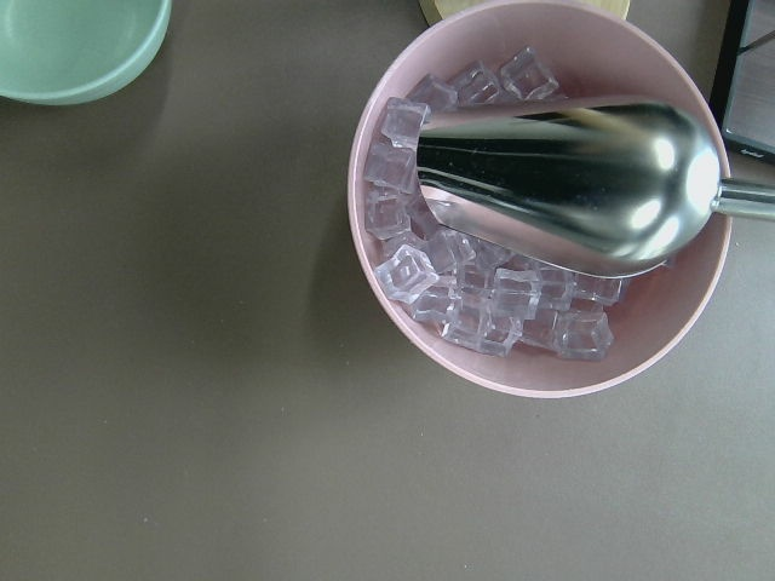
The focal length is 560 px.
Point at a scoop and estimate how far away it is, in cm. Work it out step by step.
Position in the image: (598, 188)
Opposite edges: (423, 195), (742, 181)
Size in pixels = √((742 − 423)² + (195 − 181)²) = 319 px
Physical size ≈ 15.8 cm
Distance from the camera = focal length × physical size / size in pixels = 560 × 15.8 / 319 = 27.7 cm
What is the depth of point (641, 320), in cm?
31.3
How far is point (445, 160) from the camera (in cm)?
27.8
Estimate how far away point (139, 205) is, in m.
0.342
